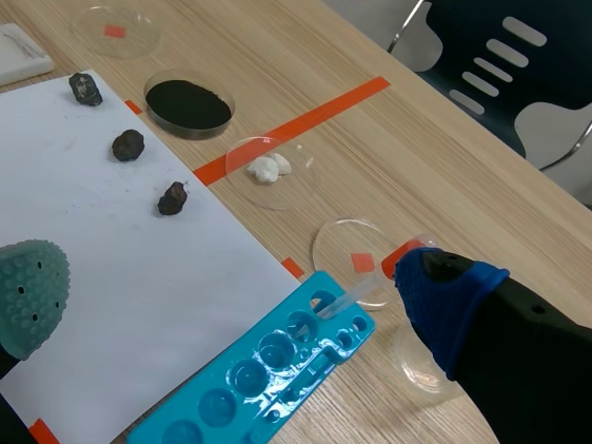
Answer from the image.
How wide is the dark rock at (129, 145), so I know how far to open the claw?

roughly 26 millimeters

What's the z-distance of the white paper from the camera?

Roughly 304 millimeters from the viewpoint.

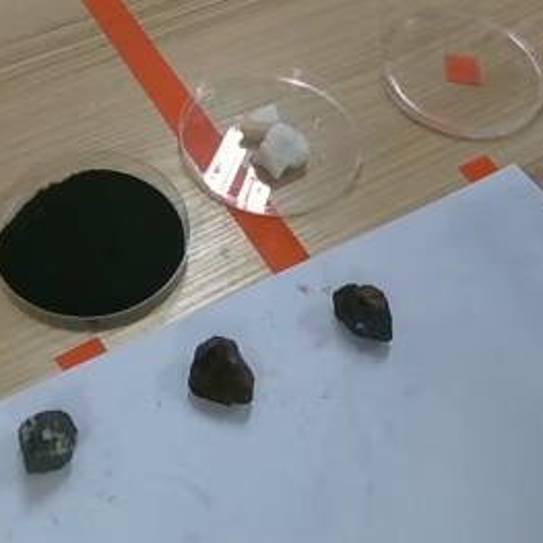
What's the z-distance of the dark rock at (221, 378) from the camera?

Roughly 319 millimeters from the viewpoint.

